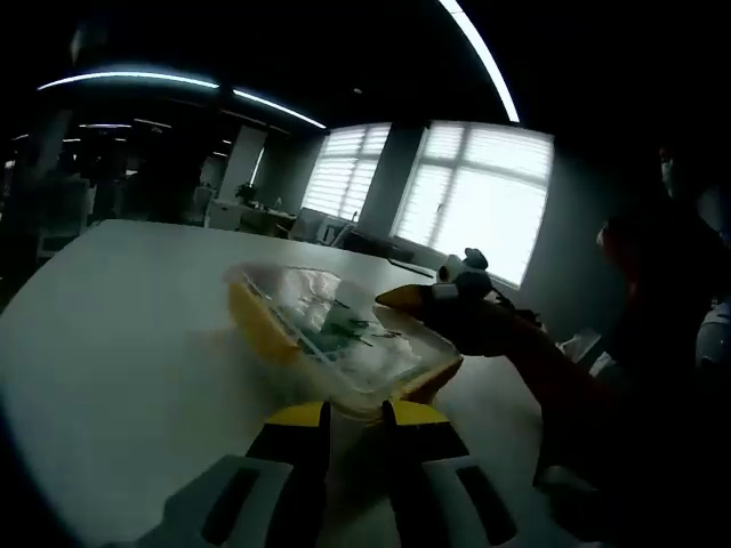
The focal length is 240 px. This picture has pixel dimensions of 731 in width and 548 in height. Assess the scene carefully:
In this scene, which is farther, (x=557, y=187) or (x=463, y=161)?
(x=463, y=161)

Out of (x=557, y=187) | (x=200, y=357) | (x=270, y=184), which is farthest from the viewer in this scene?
(x=270, y=184)

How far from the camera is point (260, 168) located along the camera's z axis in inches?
218.19

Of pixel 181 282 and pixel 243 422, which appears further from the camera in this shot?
pixel 181 282

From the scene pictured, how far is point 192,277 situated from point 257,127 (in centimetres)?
624.9

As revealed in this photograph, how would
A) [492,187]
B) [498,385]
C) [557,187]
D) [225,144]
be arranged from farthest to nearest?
[225,144], [492,187], [557,187], [498,385]

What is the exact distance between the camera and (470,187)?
2.337 meters

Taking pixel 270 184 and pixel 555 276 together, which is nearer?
pixel 555 276

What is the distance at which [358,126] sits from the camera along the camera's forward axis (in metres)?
3.633

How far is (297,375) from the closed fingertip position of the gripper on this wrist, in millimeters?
38

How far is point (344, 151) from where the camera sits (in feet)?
12.591

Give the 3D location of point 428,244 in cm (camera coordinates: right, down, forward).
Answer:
(77.1, -51.7, 270.4)

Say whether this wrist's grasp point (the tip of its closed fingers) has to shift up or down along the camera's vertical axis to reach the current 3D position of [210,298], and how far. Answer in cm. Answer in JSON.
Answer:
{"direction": "up", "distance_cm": 3.6}

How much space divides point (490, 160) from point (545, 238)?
1064 millimetres

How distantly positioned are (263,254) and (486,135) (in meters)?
2.825

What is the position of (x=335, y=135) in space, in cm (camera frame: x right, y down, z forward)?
(-53.4, -304.2, 405.7)

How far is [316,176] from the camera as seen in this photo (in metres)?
4.336

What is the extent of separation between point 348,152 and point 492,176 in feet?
8.500

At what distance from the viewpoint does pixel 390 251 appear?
9.277ft

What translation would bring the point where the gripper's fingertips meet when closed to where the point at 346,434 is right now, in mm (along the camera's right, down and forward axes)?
(-11, 76, 60)

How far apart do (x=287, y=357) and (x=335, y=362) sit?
0.030 m

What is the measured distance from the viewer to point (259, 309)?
0.175 metres

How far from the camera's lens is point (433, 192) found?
266.4 centimetres

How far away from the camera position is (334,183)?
3953 millimetres

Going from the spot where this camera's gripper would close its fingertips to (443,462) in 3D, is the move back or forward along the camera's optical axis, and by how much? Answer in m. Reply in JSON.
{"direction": "back", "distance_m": 0.073}

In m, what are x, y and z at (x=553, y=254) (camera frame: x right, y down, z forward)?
(1.775, -0.331, 1.714)

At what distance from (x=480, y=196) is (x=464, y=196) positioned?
19.4 cm
